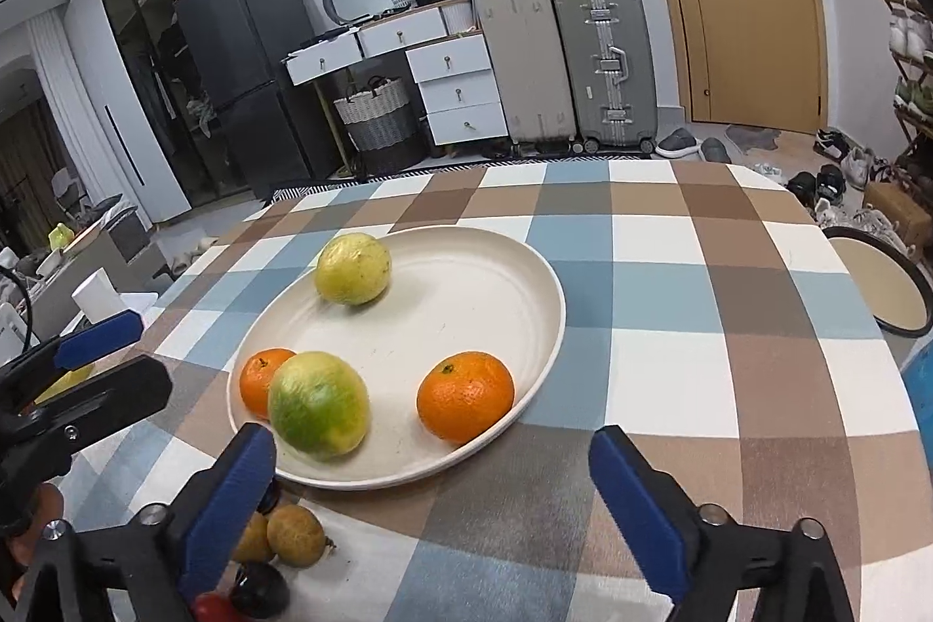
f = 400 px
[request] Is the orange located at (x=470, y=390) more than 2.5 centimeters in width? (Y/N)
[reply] Y.
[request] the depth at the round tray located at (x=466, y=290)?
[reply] Roughly 27.4 centimeters from the viewpoint.
